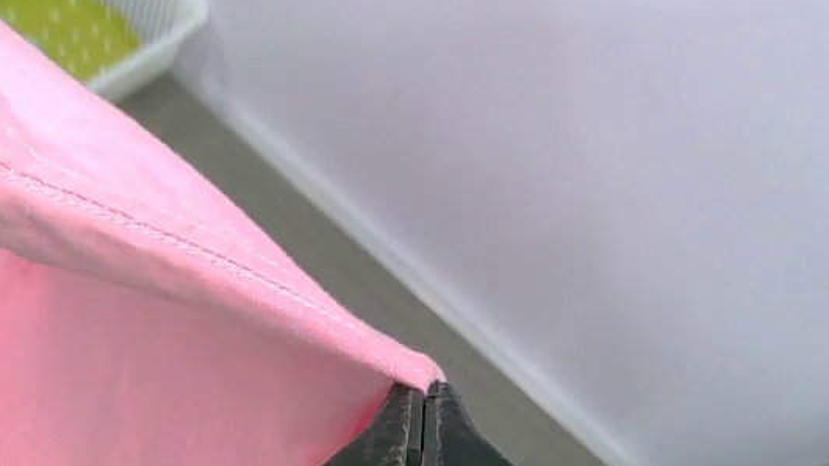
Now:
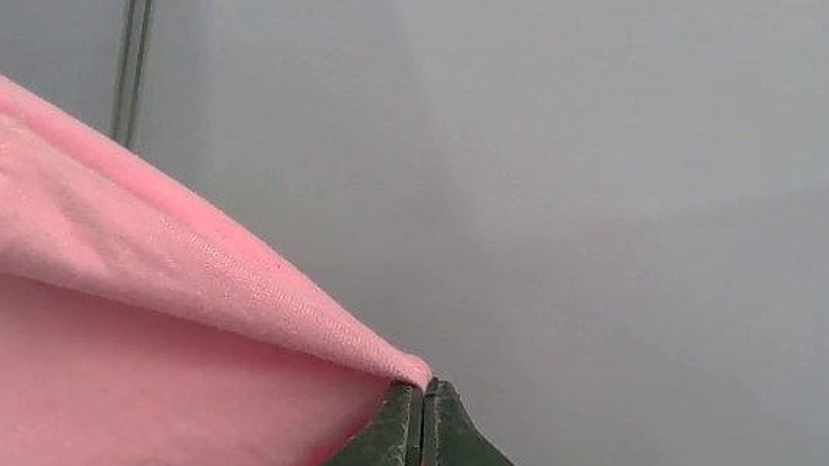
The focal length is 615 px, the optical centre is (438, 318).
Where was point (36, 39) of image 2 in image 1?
out of view
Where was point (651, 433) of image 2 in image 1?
[736, 270]
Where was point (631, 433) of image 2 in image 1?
[710, 268]
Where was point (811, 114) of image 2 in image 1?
out of view
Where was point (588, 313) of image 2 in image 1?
[690, 113]
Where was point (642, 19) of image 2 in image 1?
out of view
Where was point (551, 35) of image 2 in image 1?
out of view
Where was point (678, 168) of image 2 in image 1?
out of view
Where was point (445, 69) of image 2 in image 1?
out of view
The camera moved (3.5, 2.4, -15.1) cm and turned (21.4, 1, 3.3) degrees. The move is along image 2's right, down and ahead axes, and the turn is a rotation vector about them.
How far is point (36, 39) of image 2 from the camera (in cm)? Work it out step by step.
Same point in image 1: out of view, so can't triangulate
Estimated depth ≈ 84.5 cm
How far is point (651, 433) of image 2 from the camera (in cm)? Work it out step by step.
Same point in image 1: (736, 270)
Lens distortion: small
Without the rotation = (736, 270) rotated by (-21.4, -1, -3.3) degrees = (737, 487)
Shift in x = 737 − 651 = 86 px
Pixels from centre = 737 − 438 = 299 px
Depth = (focal length × move right − pixels from centre × move ahead) ÷ shift = (615 × 3.5 − 299 × (-15.1)) ÷ 86 = (2152.5 − (-4514.9)) ÷ 86 = 6667.4 ÷ 86 = 77.5 cm
